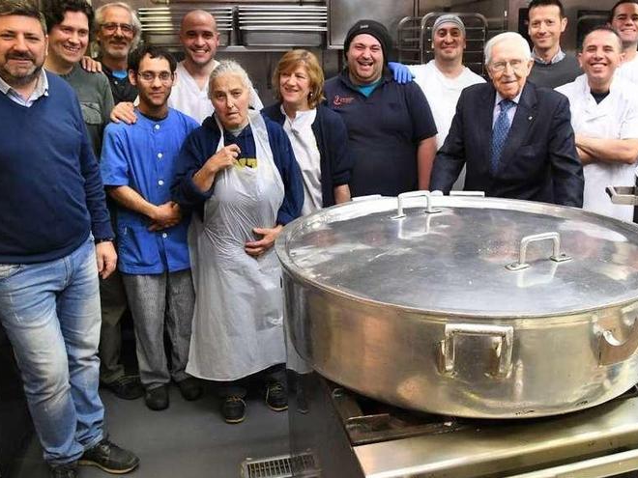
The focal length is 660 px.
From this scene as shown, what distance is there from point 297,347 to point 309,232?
0.28m

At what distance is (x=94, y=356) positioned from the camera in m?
2.08

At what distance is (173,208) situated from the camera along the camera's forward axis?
232cm

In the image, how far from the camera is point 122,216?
2356mm

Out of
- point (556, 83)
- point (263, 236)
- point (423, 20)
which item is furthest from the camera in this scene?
point (423, 20)

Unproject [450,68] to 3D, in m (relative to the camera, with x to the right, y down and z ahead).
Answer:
(0.57, -0.74, 2.83)

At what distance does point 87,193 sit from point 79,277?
27cm

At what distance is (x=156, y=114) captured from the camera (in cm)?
233

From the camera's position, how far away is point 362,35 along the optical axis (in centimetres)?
250

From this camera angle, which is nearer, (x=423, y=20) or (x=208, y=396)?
(x=208, y=396)

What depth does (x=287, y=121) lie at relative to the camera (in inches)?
95.2

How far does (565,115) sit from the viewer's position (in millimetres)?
1914

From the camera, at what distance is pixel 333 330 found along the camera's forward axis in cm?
101

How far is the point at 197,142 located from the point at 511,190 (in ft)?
3.47

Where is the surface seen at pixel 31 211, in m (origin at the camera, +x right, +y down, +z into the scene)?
(-0.77, -0.07, 1.78)

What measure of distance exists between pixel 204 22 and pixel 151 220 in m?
0.86

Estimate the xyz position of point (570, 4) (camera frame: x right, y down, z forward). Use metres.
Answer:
(1.48, -1.38, 3.80)

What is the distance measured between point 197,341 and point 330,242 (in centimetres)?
133

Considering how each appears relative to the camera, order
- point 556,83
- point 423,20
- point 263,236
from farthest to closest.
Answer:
1. point 423,20
2. point 556,83
3. point 263,236

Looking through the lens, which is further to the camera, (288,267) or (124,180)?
(124,180)

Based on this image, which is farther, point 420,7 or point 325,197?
point 420,7

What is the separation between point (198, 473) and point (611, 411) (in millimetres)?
1469

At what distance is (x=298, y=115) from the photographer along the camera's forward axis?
2397 mm
